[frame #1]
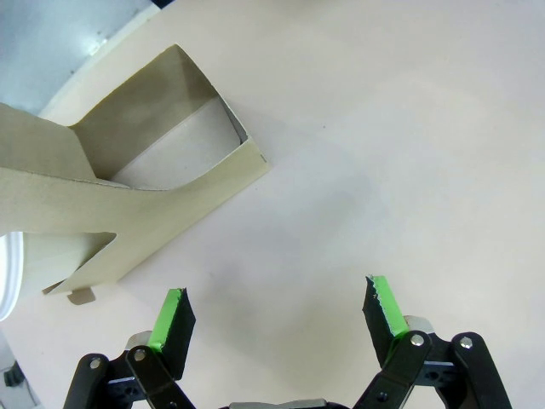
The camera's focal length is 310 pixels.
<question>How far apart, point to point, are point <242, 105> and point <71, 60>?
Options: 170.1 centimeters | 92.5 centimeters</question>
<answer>170.1 centimeters</answer>
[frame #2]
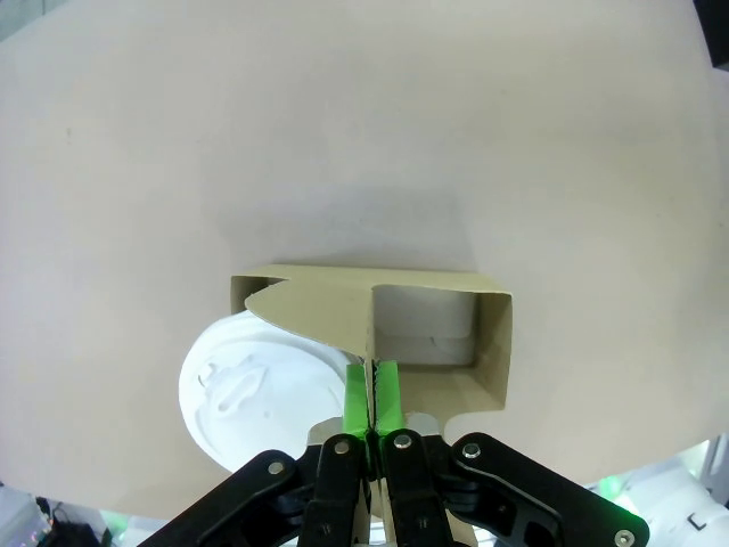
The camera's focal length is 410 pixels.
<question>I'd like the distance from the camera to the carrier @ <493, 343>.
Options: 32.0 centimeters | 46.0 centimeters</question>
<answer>32.0 centimeters</answer>
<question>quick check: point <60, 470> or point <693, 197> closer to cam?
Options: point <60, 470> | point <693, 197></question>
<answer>point <693, 197></answer>
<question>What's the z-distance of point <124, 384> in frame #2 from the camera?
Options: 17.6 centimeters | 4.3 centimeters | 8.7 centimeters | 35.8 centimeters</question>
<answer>35.8 centimeters</answer>
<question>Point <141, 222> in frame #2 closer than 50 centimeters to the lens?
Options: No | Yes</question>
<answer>Yes</answer>
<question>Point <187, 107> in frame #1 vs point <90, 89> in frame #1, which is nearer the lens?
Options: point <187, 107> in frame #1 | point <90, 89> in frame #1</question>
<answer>point <187, 107> in frame #1</answer>
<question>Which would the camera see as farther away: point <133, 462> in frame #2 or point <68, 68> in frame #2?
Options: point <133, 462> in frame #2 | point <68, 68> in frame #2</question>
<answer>point <133, 462> in frame #2</answer>
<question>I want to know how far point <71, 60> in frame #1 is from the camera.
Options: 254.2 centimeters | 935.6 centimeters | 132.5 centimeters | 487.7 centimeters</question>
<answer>132.5 centimeters</answer>
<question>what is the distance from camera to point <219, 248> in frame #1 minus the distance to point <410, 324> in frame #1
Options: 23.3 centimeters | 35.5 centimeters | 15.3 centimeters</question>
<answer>15.3 centimeters</answer>
